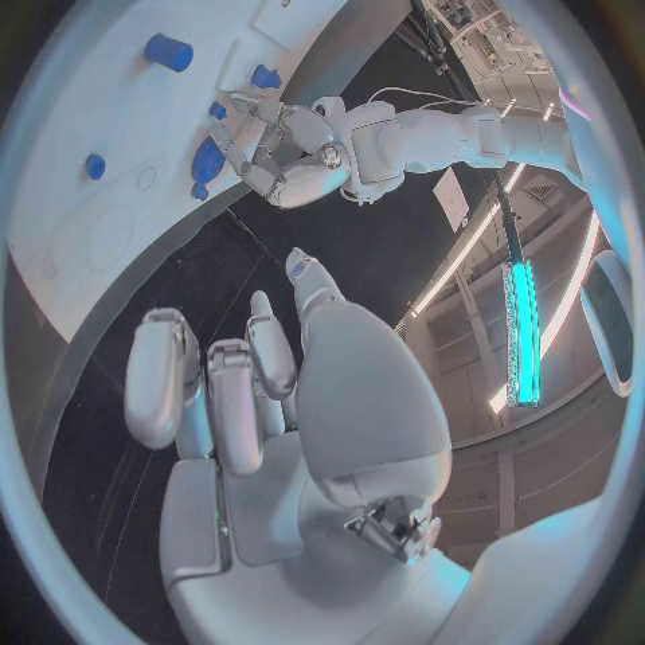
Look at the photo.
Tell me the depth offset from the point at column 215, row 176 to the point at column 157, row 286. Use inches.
13.2

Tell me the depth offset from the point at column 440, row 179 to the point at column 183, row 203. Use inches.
-24.6

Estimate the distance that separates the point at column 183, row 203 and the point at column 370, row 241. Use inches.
38.3

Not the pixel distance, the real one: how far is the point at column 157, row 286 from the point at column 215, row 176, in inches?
22.8

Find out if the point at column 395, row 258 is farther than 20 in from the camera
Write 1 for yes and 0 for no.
1

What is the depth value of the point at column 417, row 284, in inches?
42.7

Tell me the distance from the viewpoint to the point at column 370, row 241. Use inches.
39.1

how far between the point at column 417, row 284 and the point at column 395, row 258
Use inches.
8.7

